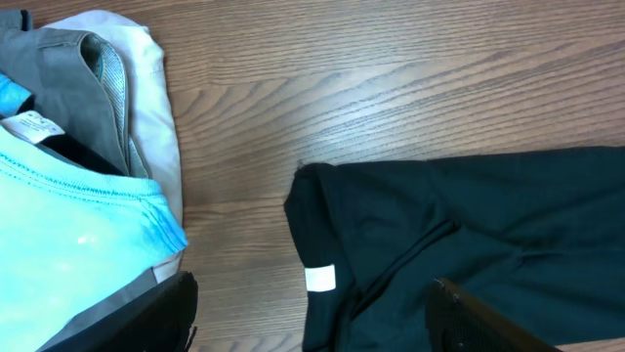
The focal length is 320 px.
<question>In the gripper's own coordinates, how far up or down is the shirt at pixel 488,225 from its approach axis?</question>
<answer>Down: 13.3 cm.</answer>
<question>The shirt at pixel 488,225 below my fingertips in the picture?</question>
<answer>No.</answer>
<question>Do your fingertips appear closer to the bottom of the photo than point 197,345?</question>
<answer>No.</answer>
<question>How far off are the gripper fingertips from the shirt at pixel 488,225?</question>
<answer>32.7 cm.</answer>
